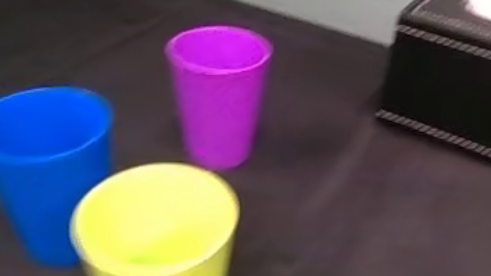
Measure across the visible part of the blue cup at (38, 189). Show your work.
Real size ~ 9.4 cm
Edges: (38, 88), (38, 262)
Size in pixels = 262 - 88 = 174 px
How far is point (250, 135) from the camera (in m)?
0.375
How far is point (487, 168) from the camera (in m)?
0.409
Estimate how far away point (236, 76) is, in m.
0.327
